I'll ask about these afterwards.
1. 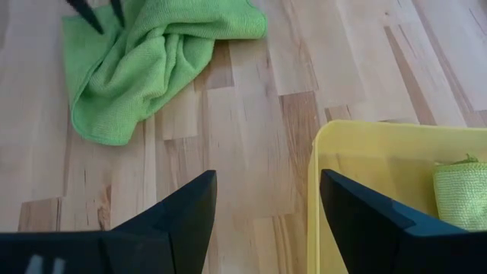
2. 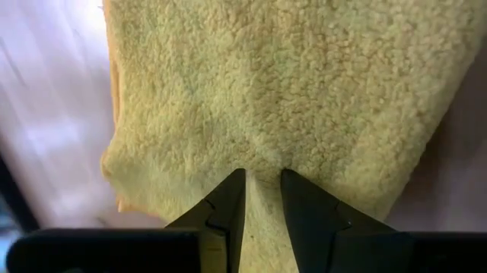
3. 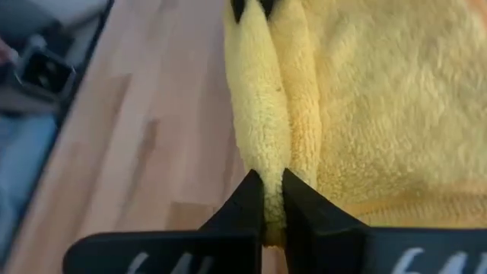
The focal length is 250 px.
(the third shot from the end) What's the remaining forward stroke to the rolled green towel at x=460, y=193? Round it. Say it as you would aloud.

six centimetres

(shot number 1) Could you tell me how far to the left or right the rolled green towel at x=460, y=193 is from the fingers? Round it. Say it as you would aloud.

right by fifteen centimetres

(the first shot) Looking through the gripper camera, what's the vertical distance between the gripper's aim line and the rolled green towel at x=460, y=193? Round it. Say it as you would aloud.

down by five centimetres

